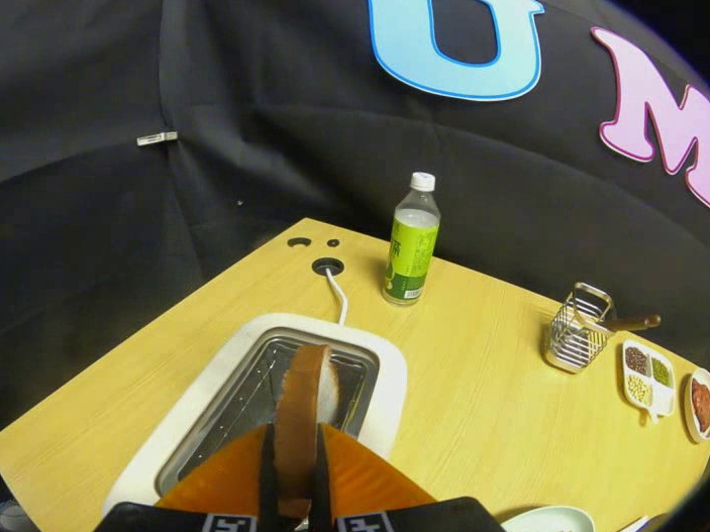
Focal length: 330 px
how far away is the green-labelled bottle at 412,241 from the camera in this shot
Answer:
Its depth is about 16.9 inches.
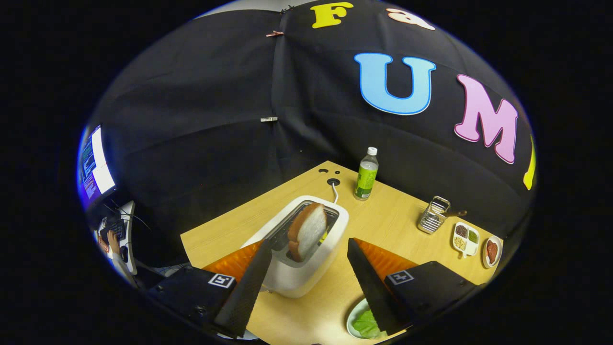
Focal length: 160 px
how far away is the white toaster at 307,249 from the camera in this shot
Answer:
Its depth is about 7.6 inches.
